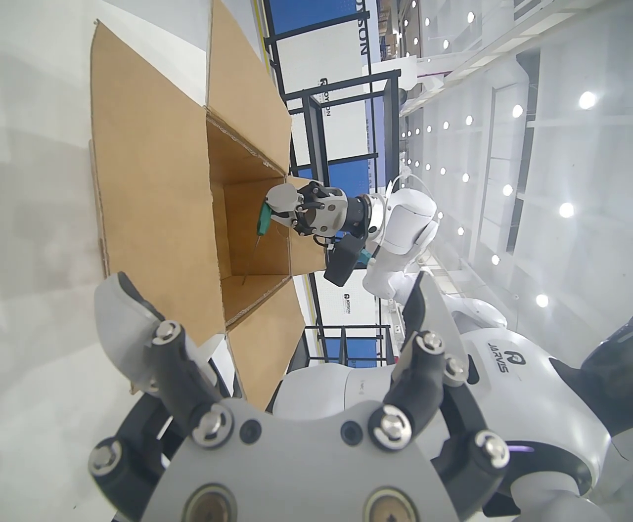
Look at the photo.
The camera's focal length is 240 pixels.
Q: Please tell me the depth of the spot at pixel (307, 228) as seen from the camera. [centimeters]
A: 37.2
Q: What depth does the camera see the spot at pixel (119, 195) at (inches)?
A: 5.2
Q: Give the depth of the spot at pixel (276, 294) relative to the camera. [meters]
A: 0.420
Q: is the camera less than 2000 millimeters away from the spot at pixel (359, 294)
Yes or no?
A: No.
